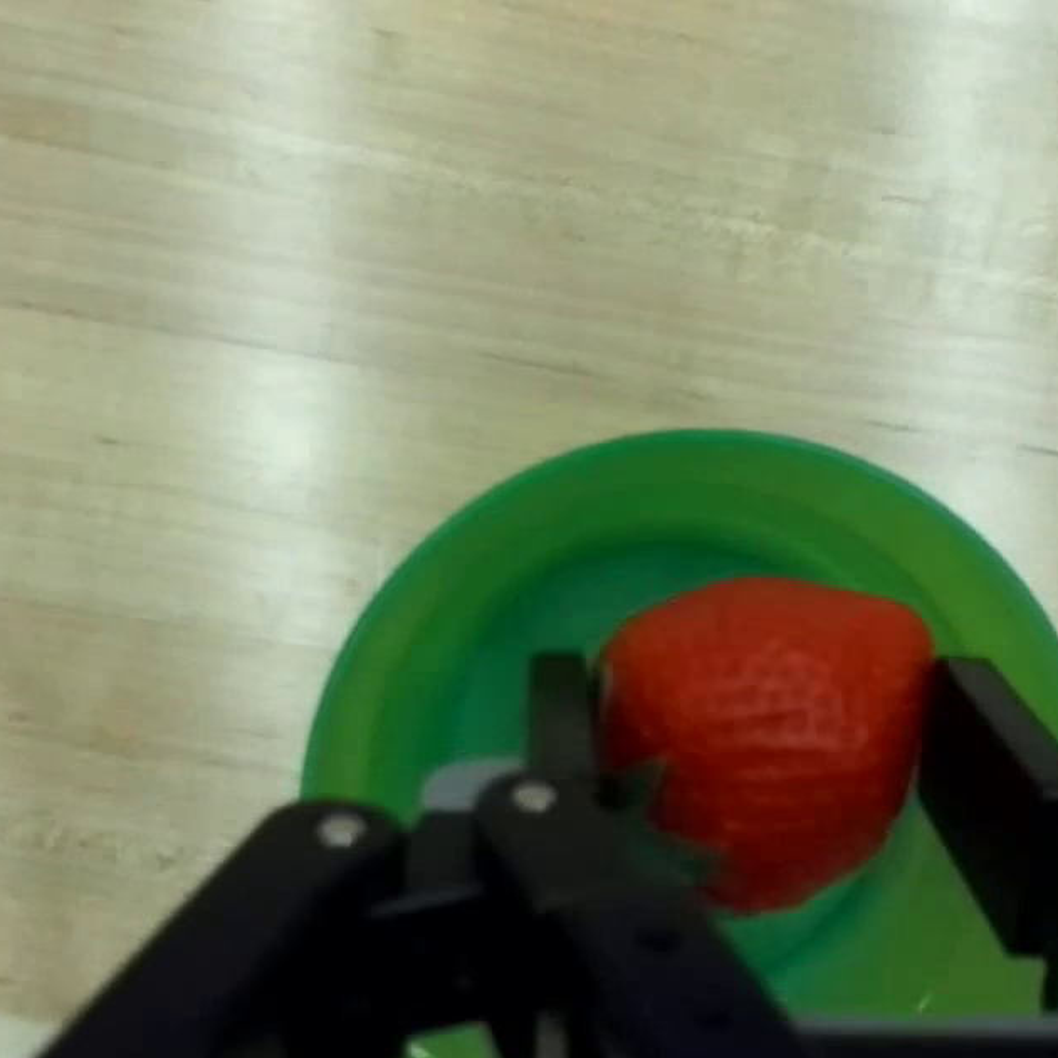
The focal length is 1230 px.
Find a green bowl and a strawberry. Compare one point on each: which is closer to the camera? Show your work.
Green bowl: at (654, 514), depth ≈ 19.7 cm
Strawberry: at (766, 674), depth ≈ 15.6 cm
Depths: 15.6 < 19.7
Answer: strawberry
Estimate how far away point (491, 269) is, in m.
0.223
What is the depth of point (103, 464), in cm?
22.6
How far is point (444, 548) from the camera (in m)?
0.196
